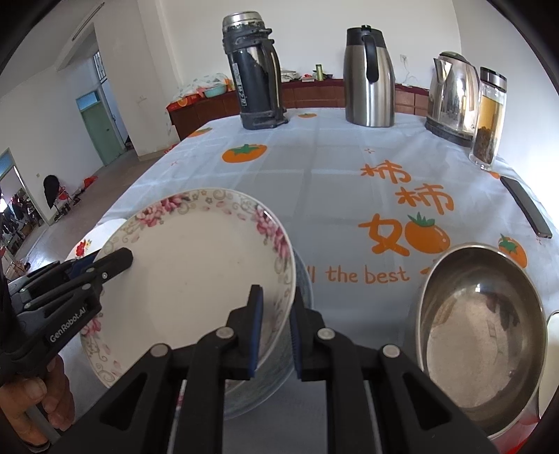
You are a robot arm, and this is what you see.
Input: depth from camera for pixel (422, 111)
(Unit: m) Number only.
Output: 1.451
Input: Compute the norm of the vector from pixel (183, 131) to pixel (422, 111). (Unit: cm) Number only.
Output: 278.0
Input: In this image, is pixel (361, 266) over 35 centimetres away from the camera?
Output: No
